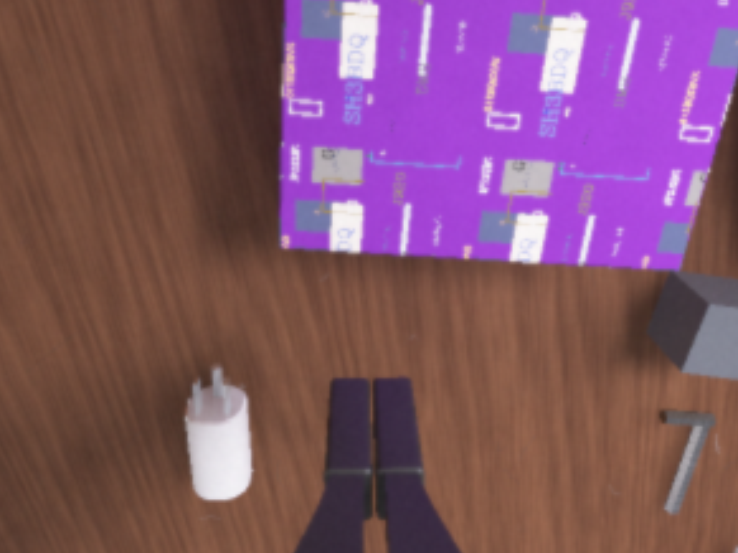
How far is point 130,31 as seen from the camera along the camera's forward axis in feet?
0.71

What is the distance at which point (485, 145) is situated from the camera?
176 millimetres

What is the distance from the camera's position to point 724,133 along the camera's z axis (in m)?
0.24

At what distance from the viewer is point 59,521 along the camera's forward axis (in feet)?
1.04

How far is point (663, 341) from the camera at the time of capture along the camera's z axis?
0.864ft

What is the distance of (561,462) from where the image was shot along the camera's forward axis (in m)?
0.31

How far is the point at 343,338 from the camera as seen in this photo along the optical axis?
27.5 cm

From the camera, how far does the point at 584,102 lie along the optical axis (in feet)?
0.56
